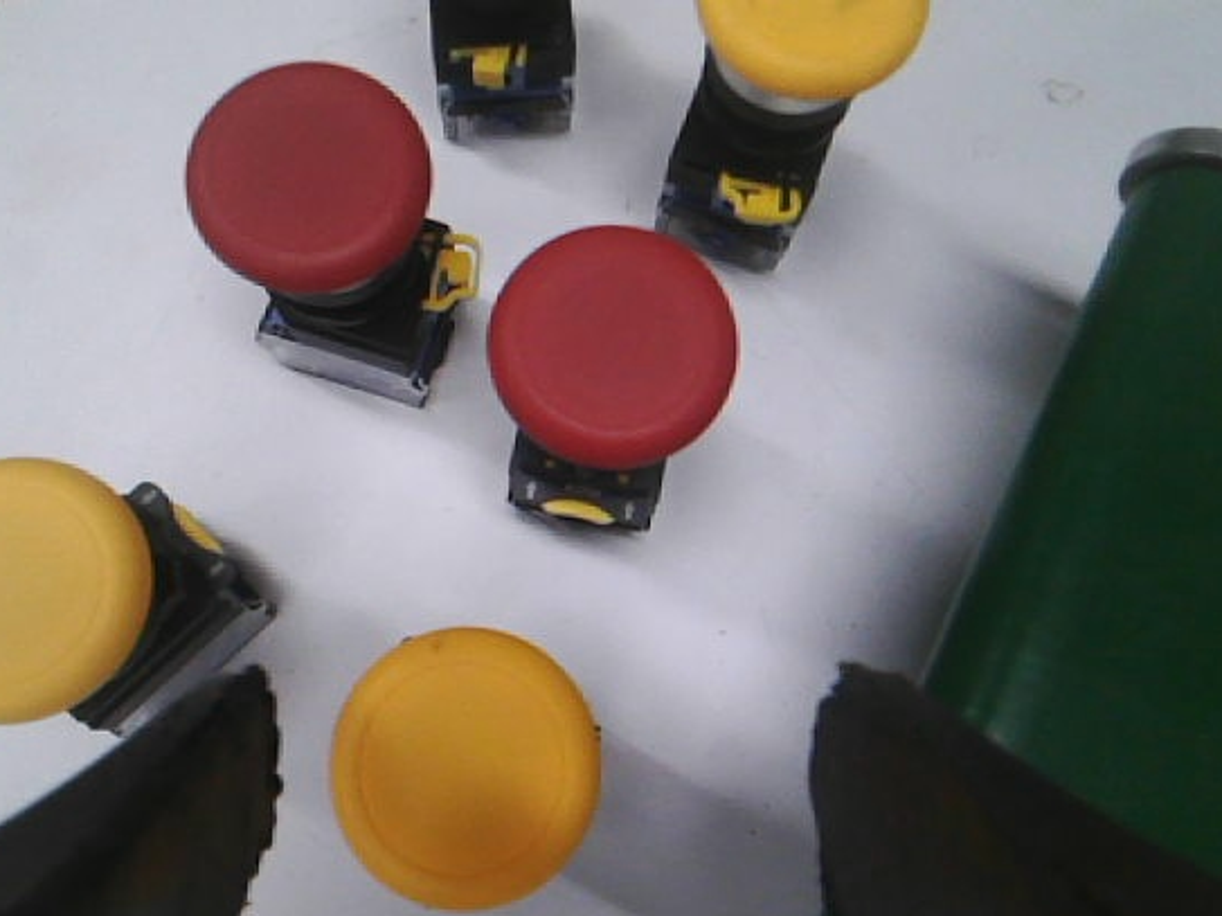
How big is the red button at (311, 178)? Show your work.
Real span ≈ 3.7 cm
Edge pixels: (187, 178), (428, 178)
Apparent span = 428 − 187 = 241 px
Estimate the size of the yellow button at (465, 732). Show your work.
Real span ≈ 3.8 cm
Edge pixels: (465, 629), (465, 908)
Apparent span = 908 − 629 = 279 px
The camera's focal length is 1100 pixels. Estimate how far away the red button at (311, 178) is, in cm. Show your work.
Depth = focal length × real span ÷ apparent span = 1100 × 3.7 ÷ 241 = 16.9 cm
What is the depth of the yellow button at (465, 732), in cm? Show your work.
Depth = focal length × real span ÷ apparent span = 1100 × 3.8 ÷ 279 = 15.0 cm
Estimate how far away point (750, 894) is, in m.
0.222
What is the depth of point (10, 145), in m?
0.252
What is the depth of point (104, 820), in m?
0.084
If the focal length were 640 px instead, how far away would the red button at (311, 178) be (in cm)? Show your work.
Depth = focal length × real span ÷ apparent span = 640 × 3.7 ÷ 241 = 9.8 cm
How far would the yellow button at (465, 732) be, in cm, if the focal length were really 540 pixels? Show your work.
Depth = focal length × real span ÷ apparent span = 540 × 3.8 ÷ 279 = 7.4 cm
